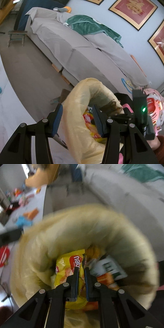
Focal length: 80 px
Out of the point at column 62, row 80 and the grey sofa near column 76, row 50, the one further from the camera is the point at column 62, row 80.
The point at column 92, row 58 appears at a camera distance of 71.4 centimeters.
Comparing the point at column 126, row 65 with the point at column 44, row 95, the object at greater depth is the point at column 126, row 65.
